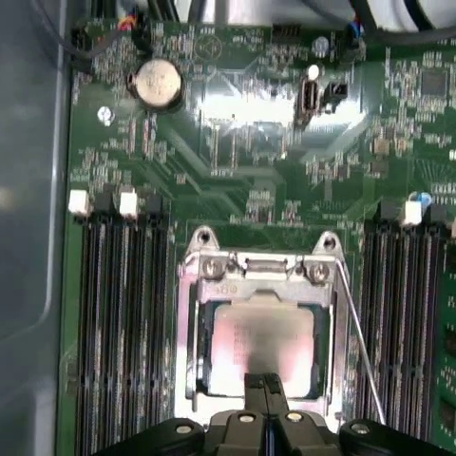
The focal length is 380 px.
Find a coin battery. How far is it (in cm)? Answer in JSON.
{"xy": [157, 85], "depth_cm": 16.2}
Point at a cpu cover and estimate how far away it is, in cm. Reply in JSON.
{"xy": [265, 288], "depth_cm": 16.1}
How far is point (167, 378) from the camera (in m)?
0.167
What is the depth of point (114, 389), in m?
0.167
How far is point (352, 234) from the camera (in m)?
0.168
